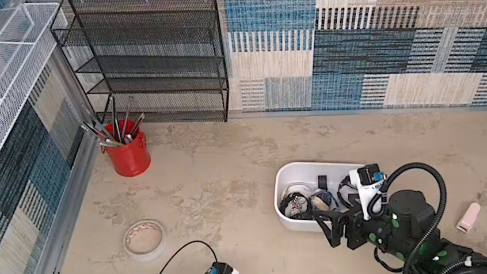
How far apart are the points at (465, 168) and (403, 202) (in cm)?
52.2
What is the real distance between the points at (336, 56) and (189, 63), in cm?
38.2
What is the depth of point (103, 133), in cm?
103.7
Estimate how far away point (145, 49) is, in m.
1.10
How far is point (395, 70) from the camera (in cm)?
117.3
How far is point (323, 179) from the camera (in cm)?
106.2
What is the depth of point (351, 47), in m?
1.12
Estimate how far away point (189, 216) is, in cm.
102.6
